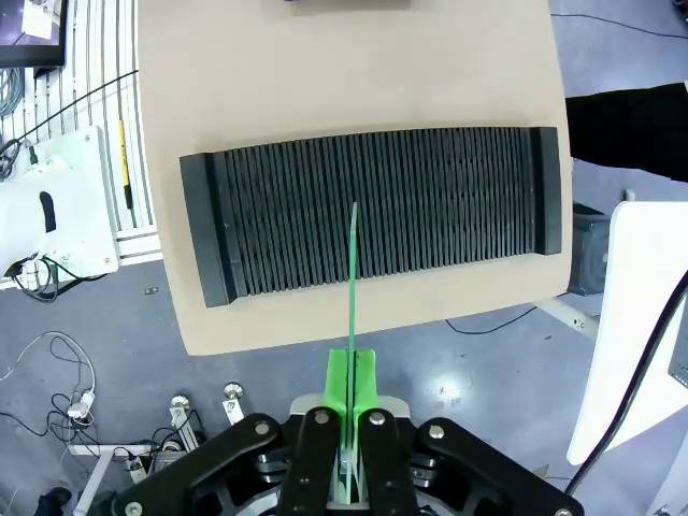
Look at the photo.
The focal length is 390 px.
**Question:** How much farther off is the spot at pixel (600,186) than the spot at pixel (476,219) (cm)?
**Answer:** About 102.9cm.

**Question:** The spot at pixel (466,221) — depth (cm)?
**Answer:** About 48.4cm.

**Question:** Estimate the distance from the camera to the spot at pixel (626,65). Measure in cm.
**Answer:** About 138.0cm.

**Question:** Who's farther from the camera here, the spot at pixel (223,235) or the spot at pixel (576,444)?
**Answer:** The spot at pixel (576,444).

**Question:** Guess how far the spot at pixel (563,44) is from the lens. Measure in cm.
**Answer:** About 132.1cm.

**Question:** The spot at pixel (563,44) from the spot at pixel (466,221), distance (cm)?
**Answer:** About 151.0cm.

